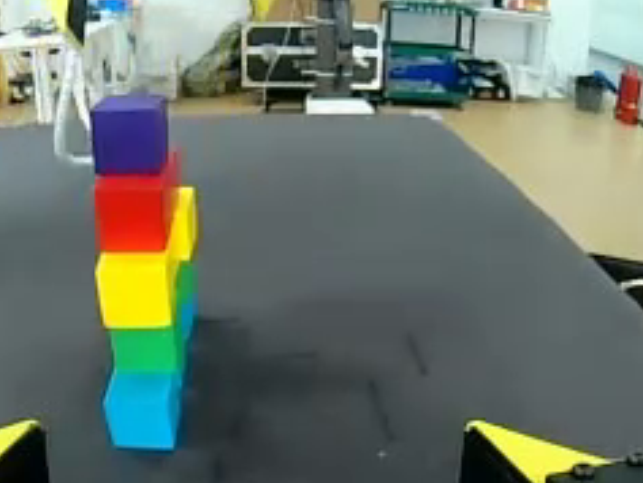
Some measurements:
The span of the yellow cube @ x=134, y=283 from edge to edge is 3.3 cm.
